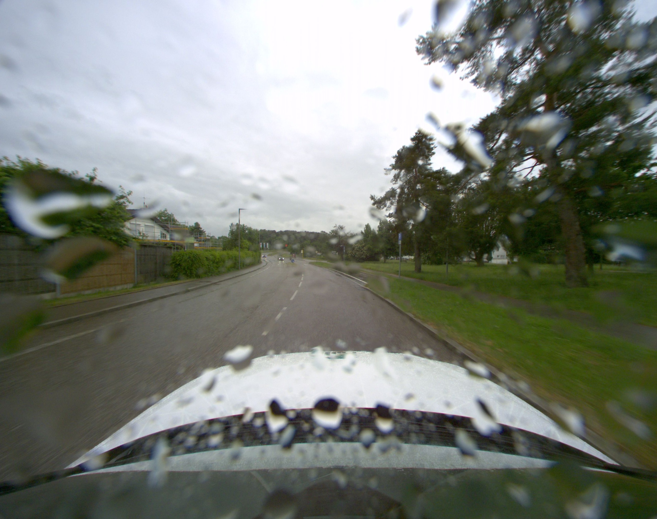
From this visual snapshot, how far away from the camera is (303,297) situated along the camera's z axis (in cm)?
979

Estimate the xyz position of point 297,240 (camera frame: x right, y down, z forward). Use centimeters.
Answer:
(-680, -329, 4648)

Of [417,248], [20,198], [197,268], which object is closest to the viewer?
[20,198]

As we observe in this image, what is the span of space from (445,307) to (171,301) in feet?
32.2

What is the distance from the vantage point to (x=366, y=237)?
5946cm

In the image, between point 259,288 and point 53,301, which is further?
point 259,288

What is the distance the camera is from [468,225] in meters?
10.7

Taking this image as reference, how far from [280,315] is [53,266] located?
31.8ft

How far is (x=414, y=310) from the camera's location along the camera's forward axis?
6499mm

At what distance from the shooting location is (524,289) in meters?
10.4

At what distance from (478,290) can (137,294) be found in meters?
15.6

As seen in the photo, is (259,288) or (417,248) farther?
(417,248)

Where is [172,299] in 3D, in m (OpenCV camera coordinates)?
(-6.57, 1.69, 10.10)

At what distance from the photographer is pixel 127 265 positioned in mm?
13868

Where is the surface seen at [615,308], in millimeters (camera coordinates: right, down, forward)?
(7640, 1343, 6649)

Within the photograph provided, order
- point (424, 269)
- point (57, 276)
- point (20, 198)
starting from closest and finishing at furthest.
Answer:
point (20, 198) → point (57, 276) → point (424, 269)

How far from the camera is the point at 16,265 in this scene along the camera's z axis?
26.7 ft

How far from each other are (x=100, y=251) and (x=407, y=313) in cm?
1437

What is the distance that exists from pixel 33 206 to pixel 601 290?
64.7 ft

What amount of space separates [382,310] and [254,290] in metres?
7.69

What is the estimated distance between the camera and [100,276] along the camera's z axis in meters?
11.9

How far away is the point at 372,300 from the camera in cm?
872

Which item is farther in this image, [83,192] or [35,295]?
[83,192]
